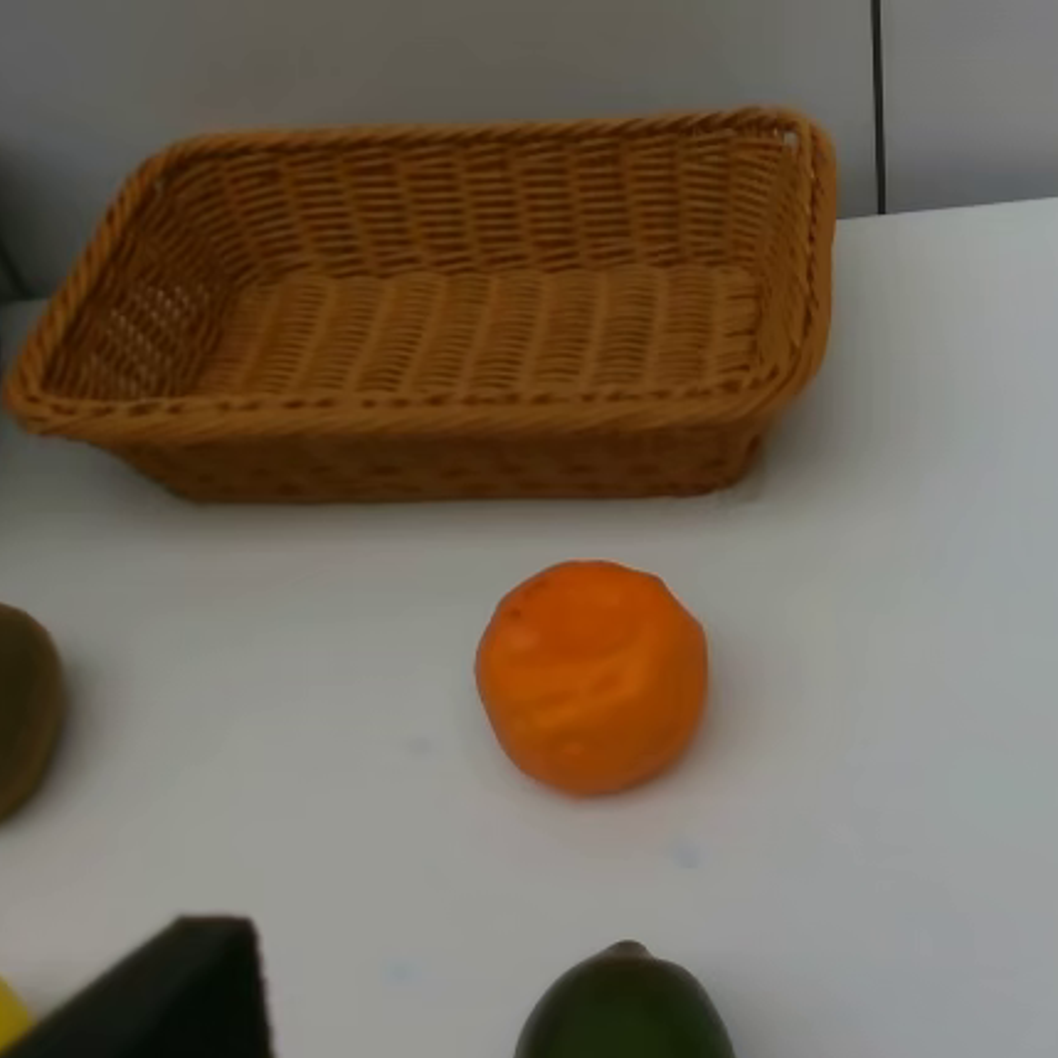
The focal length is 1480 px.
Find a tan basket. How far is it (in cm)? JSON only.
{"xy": [418, 457], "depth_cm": 53.4}
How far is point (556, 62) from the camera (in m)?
0.659
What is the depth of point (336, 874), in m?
0.454
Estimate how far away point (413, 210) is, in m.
0.651
